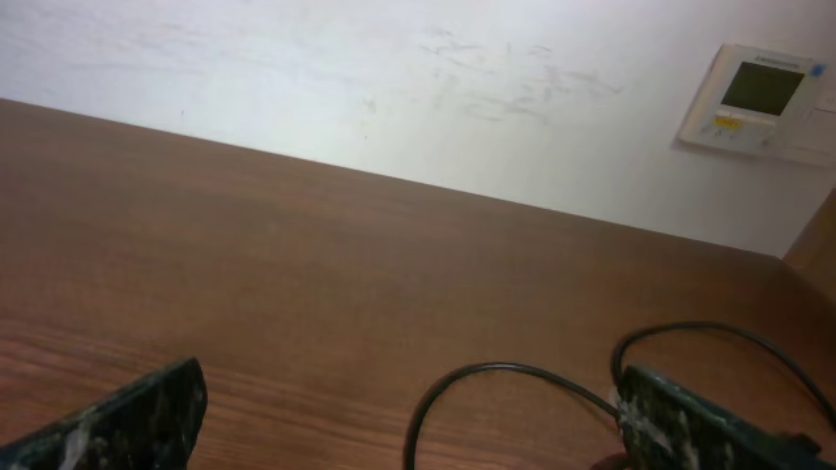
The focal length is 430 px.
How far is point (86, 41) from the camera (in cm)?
56.5
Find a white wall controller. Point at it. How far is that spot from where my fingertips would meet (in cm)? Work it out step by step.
Where the fingertips would meet: at (413, 389), depth ≈ 9.5 cm
White wall controller: at (762, 112), depth ≈ 53.4 cm
Forward = object depth - fingertip depth = 53.4 - 9.5 = 43.9 cm
Right of the fingertips ≈ 44.3 cm
Down from the fingertips ≈ -18.8 cm
Straight-line distance = √(forward² + right² + down²) = √(43.9² + 44.3² + (-18.8)²) = 65.1 cm
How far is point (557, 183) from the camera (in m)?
0.615
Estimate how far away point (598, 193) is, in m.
0.617
